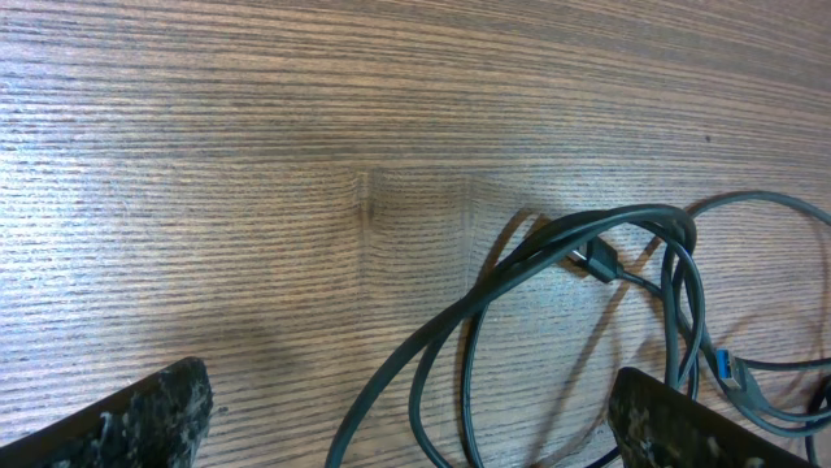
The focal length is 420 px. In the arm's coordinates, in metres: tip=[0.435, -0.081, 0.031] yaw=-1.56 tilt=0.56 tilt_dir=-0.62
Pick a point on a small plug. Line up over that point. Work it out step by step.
Small plug: pixel (595, 255)
Where the gripper would land: (366, 338)
Offset right in the image ≈ 0.088 m
Offset up in the image ≈ 0.026 m
Image right, in the arm's axes = (cos(yaw), sin(yaw)) = (cos(-1.56), sin(-1.56)) = (0.011, -1.000)
Image up, in the arm's axes = (-sin(yaw), cos(yaw)) = (1.000, 0.011)
Move = offset right * image right + offset up * image up = 0.088 * (0.011, -1.000) + 0.026 * (1.000, 0.011) = (0.027, -0.088) m
New position = tip + move = (0.435, -0.081) + (0.027, -0.088) = (0.462, -0.169) m
Length of the move = sqrt(0.027^2 + (-0.088)^2) = 0.092 m
Lined up already (within 0.02 m)? 0.092 >= 0.02, so no
